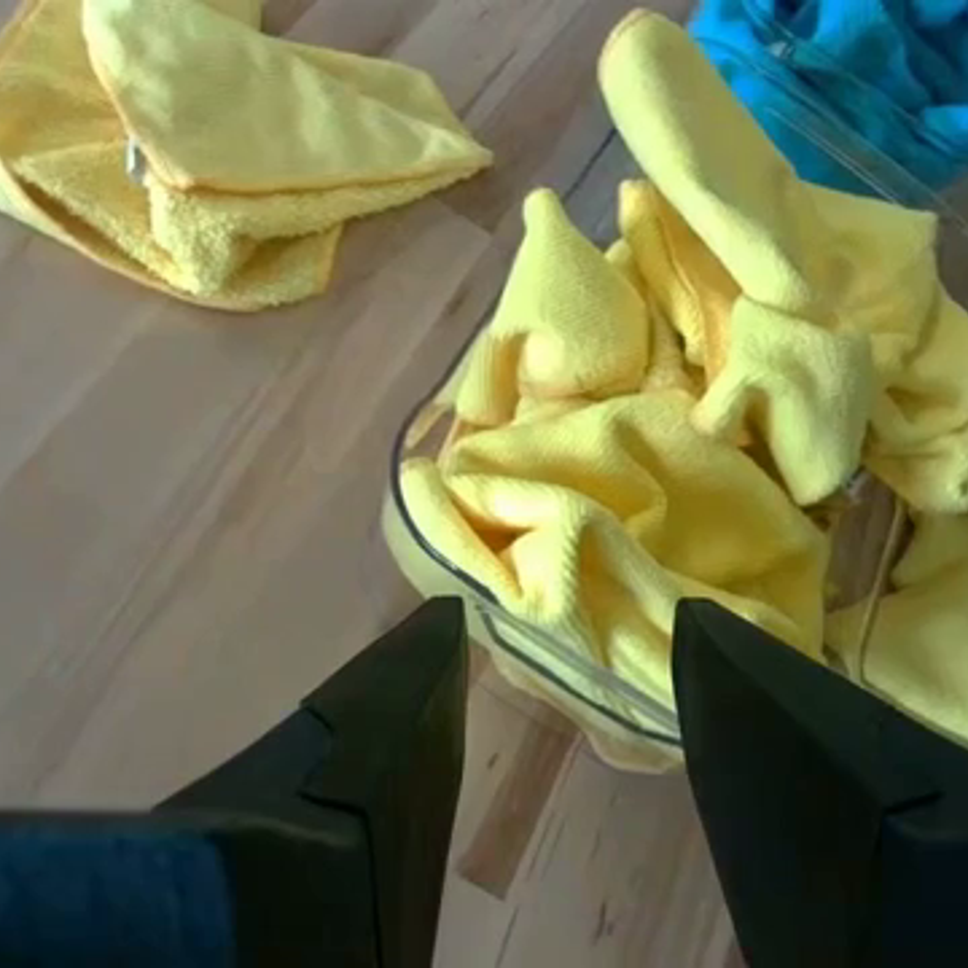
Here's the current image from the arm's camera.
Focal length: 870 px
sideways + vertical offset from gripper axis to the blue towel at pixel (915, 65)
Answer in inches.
6.9in to the right, then 4.1in up
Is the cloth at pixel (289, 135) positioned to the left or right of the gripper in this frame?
left
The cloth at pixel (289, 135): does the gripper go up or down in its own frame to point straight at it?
up
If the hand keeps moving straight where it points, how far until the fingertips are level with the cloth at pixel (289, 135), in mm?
approximately 297mm
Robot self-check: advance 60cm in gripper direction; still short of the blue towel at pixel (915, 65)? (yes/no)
no
